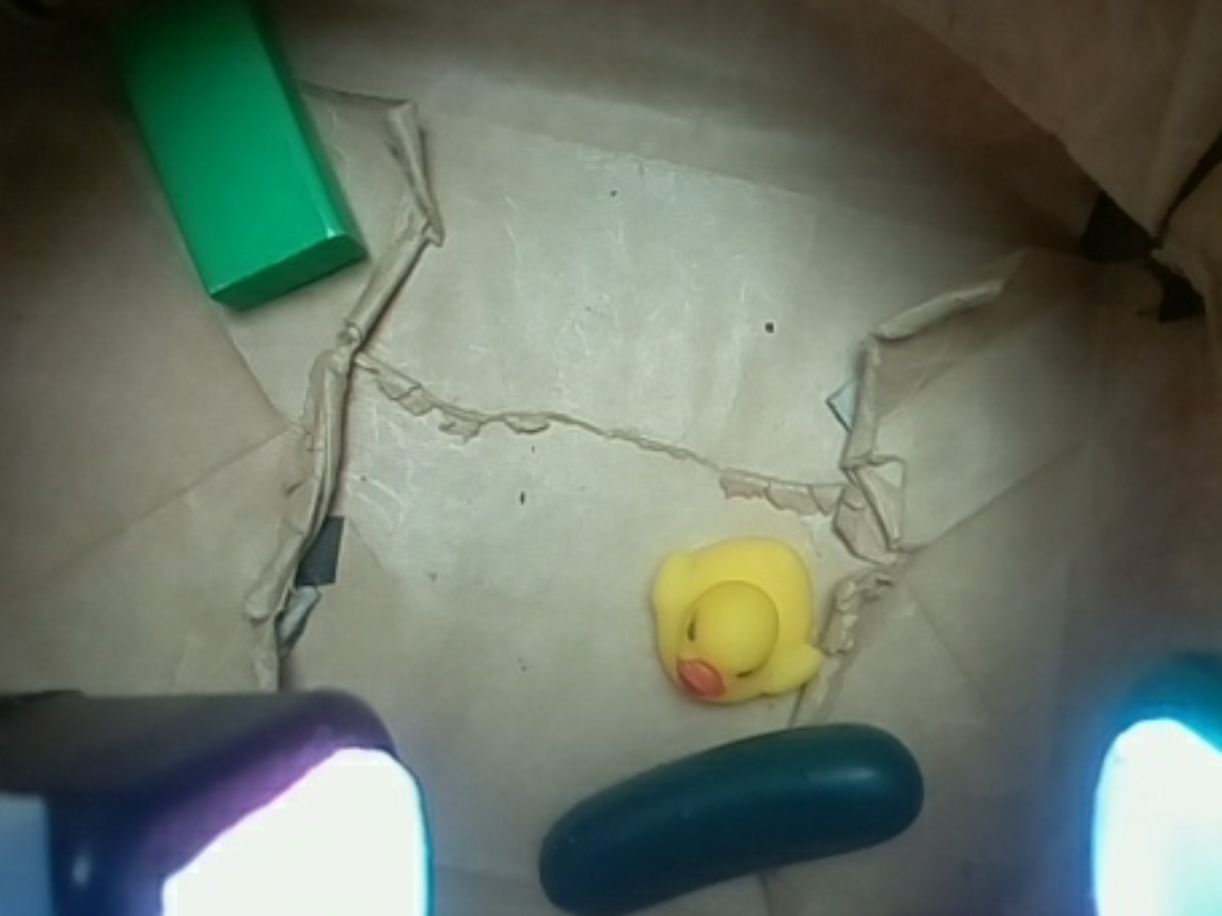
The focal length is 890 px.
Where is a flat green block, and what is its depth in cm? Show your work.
Location: (235, 143)
Opposite edges: (156, 173), (304, 110)
Size in the image = √((304 - 156)² + (173 - 110)²) = 161 px
True size ≈ 3.1 cm
Distance = focal length × true size / size in the image = 890 × 3.1 / 161 = 17.1 cm
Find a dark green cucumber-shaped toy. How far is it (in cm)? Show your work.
Location: (734, 820)
Opposite edges: (541, 865), (917, 763)
Size in the image = √((917 - 541)² + (865 - 763)²) = 390 px
True size ≈ 7.2 cm
Distance = focal length × true size / size in the image = 890 × 7.2 / 390 = 16.4 cm
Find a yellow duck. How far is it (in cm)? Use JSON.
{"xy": [734, 624], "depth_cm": 16.1}
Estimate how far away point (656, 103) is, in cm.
19.3
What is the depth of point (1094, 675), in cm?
18.2
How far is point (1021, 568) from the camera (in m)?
0.189
